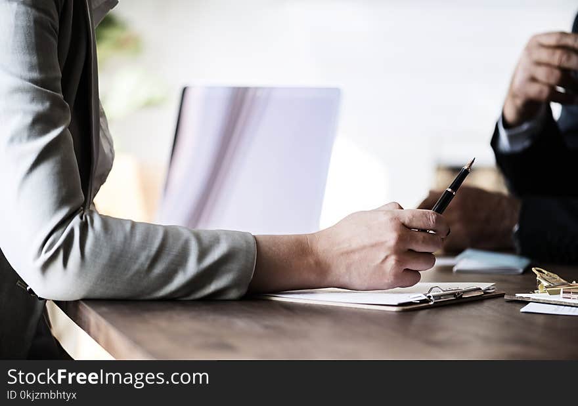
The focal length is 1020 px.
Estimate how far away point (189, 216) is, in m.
1.75
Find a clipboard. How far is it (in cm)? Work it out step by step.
Position in the image: (411, 305)
Opposite edges: (257, 298), (504, 294)
Span in pixels = sqrt((504 - 257)**2 + (298 - 294)**2) = 247 px
Real span ~ 30.8 cm
Depth = focal length * real span / span in pixels = 1020 * 30.8 / 247 = 127.2 cm
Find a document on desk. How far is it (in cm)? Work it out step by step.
Position in the image: (375, 296)
Opposite edges: (261, 296), (493, 288)
Span in pixels = sqrt((493 - 261)**2 + (296 - 288)**2) = 232 px
Real span ~ 28.8 cm
Depth = focal length * real span / span in pixels = 1020 * 28.8 / 232 = 126.6 cm
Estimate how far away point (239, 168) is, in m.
1.70
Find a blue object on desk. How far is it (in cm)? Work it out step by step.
Position in the image: (490, 262)
Opposite edges: (456, 261), (529, 263)
Span in pixels = sqrt((529 - 456)**2 + (263 - 261)**2) = 73 px
Real span ~ 12.2 cm
Depth = focal length * real span / span in pixels = 1020 * 12.2 / 73 = 170.5 cm
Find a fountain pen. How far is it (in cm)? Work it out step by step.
Position in the image: (452, 189)
Opposite edges: (435, 212), (475, 158)
Span in pixels = sqrt((475 - 435)**2 + (212 - 158)**2) = 67 px
Real span ~ 8.7 cm
Depth = focal length * real span / span in pixels = 1020 * 8.7 / 67 = 132.4 cm
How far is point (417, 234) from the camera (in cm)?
125.9
